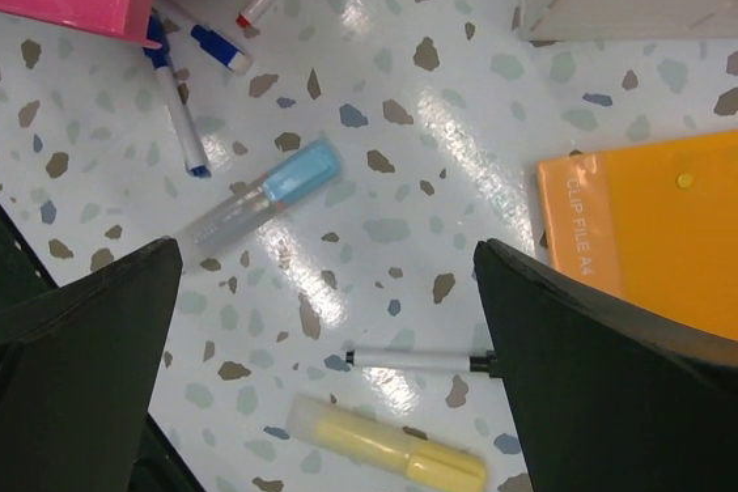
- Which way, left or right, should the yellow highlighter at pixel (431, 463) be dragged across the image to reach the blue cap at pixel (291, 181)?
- left
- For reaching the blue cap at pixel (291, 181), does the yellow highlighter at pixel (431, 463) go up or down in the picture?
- up
